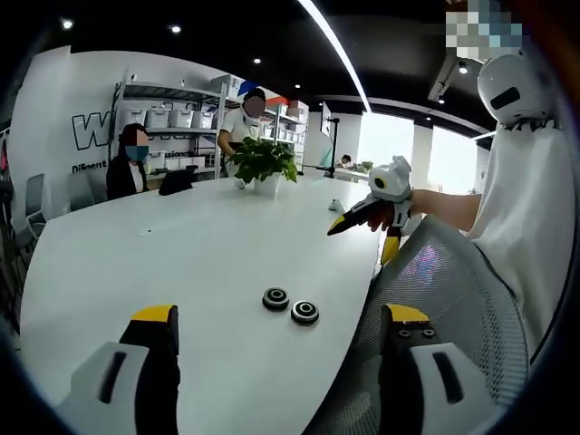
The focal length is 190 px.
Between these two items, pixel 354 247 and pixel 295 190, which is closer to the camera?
pixel 354 247

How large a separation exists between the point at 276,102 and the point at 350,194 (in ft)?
12.51

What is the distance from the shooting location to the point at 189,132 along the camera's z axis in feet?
7.34

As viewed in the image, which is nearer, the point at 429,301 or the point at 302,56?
the point at 429,301

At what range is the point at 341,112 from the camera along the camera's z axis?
196.04 inches

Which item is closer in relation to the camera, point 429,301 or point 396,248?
point 429,301

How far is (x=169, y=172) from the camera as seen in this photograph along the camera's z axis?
87.3 cm

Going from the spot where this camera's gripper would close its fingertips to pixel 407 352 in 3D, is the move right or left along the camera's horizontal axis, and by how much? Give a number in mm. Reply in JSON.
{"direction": "right", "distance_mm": 47}

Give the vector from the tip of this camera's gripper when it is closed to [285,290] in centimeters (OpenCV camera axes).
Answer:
(-0.7, 7.1, 22.5)

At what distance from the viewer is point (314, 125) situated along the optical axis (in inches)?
204.84

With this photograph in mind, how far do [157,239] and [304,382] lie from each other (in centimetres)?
49.8

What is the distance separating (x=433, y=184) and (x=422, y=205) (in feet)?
18.15

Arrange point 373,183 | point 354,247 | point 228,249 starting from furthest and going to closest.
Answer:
point 354,247, point 228,249, point 373,183

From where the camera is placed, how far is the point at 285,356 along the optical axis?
0.21m

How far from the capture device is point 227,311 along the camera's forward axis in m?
0.27

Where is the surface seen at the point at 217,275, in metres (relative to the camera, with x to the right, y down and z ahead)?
(-0.140, 0.110, 0.357)

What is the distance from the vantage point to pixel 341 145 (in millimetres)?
5140

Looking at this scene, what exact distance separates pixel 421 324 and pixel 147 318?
0.15m

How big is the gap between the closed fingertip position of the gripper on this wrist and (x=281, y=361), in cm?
15.0

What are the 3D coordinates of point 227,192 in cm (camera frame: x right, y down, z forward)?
(-32.7, -15.4, 102.2)

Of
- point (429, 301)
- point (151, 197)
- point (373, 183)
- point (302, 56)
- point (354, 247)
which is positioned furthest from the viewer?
point (302, 56)

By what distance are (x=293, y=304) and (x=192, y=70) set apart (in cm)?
356.6

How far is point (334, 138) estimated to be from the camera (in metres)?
2.19

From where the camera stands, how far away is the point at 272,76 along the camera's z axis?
3.50 metres

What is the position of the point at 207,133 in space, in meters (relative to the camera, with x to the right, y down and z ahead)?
(-1.215, -1.321, 2.535)

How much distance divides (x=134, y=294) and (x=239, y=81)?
11.409 feet

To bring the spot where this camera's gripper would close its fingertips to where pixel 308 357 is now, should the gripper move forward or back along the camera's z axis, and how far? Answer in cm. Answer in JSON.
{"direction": "forward", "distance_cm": 9.2}
